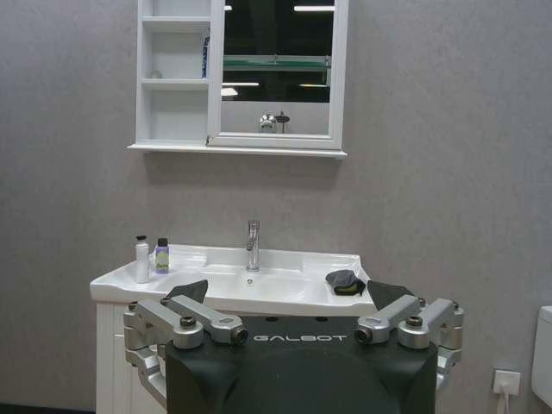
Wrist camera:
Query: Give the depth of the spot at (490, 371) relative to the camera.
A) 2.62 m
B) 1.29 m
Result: B)
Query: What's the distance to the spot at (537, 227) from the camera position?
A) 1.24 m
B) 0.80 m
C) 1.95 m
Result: A)
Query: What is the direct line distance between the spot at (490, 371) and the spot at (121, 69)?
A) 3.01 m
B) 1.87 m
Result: B)
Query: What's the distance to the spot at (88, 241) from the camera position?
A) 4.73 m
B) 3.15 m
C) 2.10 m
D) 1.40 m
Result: D)
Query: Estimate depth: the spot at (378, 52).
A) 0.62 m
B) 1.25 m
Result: B)
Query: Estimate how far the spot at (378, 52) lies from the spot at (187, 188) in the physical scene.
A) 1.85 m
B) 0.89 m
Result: B)
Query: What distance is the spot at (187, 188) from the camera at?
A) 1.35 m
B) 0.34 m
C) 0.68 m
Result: A)
